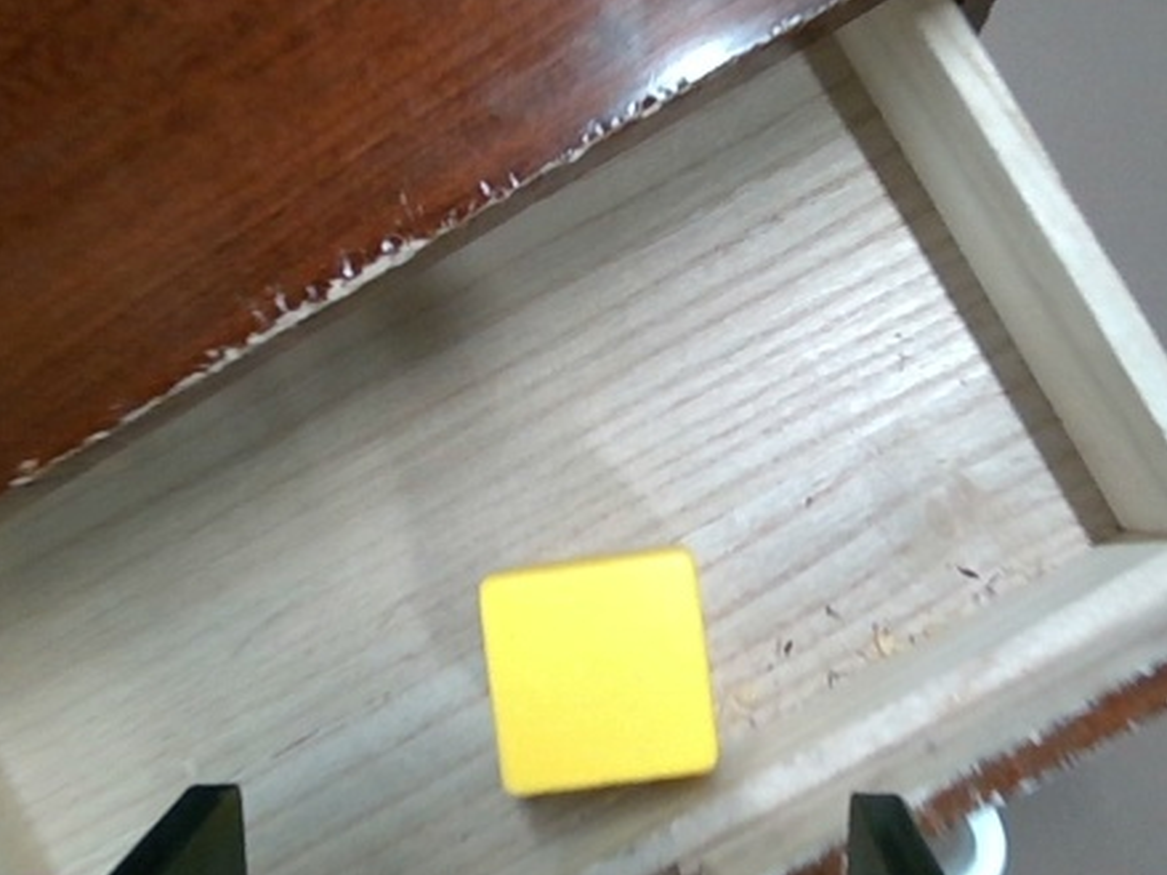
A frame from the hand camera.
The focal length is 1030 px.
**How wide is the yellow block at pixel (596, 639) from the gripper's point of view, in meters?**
I'd estimate 0.049 m.

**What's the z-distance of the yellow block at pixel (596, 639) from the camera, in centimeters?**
About 22.9 cm from the camera.

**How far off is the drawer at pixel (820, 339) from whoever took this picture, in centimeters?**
That's 27.8 cm.

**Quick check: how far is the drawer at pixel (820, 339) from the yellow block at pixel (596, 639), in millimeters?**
Somewhere around 105 mm.

